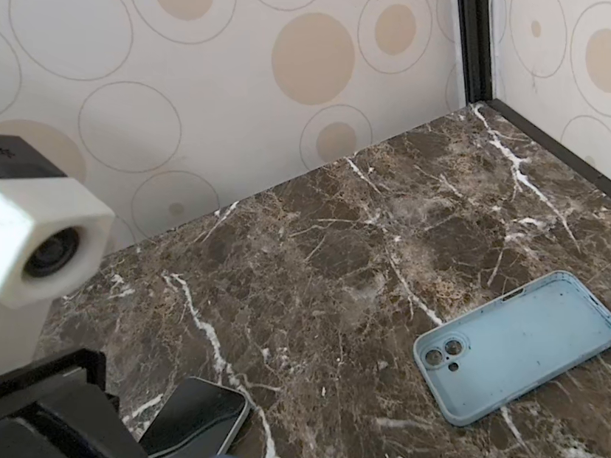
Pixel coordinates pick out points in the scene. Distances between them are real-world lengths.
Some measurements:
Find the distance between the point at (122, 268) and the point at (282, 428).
29.0 cm.
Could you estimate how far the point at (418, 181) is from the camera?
54.4 cm.
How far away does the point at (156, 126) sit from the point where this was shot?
61.7 cm.
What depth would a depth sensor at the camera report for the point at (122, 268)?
58.7 cm.
